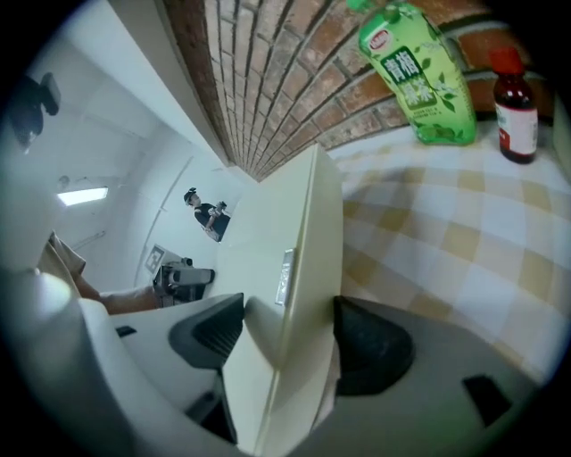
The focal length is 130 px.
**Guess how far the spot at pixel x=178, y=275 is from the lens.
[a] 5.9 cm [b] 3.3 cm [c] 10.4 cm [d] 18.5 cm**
[d]

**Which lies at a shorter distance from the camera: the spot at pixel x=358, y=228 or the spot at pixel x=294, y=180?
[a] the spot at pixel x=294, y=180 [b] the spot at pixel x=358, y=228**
[a]

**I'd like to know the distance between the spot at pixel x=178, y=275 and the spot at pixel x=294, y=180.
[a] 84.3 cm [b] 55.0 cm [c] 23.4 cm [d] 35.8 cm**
[c]

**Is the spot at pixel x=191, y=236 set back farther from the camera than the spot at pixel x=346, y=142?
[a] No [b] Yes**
[b]

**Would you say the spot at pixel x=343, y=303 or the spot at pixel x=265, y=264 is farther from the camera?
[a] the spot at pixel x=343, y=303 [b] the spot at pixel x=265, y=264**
[b]

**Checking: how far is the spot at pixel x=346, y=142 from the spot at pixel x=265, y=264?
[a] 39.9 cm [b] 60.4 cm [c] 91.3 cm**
[a]

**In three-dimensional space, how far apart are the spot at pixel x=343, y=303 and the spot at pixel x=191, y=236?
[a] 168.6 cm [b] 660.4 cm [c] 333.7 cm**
[c]

